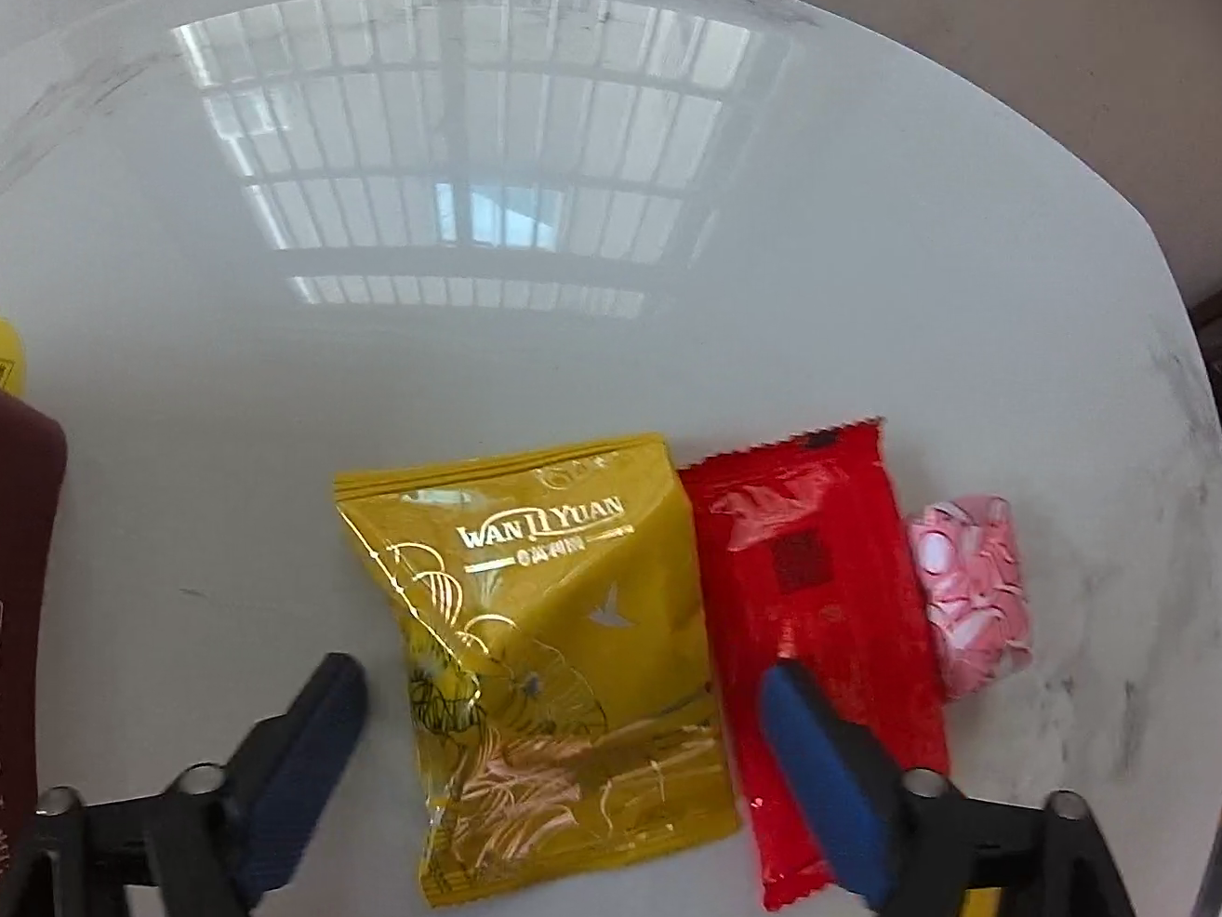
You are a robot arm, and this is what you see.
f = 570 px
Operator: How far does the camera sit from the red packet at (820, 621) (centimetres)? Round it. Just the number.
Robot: 11
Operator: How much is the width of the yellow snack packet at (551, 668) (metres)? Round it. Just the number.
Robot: 0.06
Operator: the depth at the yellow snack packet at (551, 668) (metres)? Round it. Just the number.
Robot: 0.10
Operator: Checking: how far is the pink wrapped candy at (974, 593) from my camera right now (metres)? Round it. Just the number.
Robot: 0.11
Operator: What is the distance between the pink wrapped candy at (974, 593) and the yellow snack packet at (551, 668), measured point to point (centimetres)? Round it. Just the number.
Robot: 10
